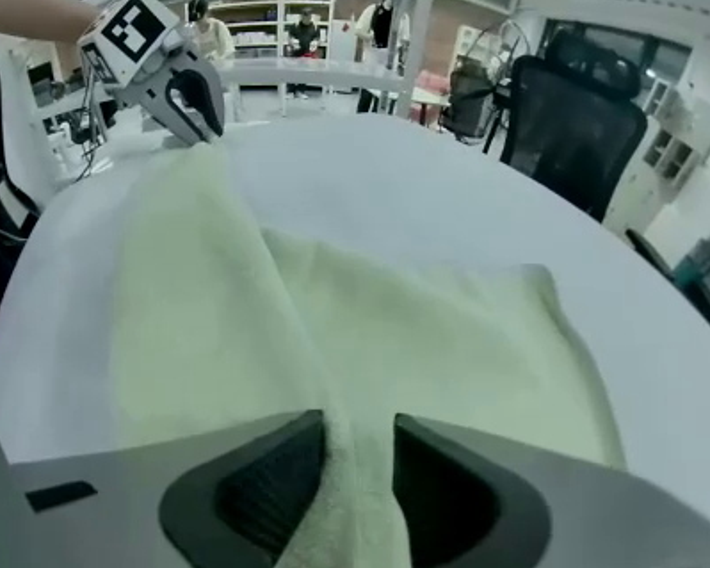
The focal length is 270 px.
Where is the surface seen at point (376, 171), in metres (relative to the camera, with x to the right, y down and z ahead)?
(0.025, -0.134, 0.307)

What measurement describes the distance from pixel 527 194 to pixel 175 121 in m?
0.465

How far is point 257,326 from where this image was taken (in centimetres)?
15.4

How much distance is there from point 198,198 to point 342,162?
0.173m

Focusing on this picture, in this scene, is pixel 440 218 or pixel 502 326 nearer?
pixel 502 326

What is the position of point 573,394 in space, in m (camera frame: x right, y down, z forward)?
(0.142, 0.072, 0.138)

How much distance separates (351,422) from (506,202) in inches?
12.18

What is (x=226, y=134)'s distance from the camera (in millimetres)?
364

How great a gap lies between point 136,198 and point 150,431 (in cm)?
24.2

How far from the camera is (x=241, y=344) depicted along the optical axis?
5.72 inches

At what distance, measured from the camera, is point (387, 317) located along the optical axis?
0.552ft

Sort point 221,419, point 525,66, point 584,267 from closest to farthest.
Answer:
point 221,419, point 584,267, point 525,66

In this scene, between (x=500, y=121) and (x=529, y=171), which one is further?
(x=500, y=121)

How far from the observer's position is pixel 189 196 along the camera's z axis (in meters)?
0.227

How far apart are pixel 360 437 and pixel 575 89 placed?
3.703 ft

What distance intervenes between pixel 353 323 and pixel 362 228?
9.7 cm

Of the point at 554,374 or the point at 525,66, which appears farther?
the point at 525,66

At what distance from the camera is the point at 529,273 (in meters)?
0.213

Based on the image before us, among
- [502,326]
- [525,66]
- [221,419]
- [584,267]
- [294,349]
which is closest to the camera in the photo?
[221,419]

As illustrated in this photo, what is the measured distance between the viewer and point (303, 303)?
0.169m

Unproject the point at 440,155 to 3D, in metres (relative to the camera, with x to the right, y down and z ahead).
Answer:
(0.128, -0.194, 0.372)

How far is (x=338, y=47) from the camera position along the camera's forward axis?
13.242 ft

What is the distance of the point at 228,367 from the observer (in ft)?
0.444
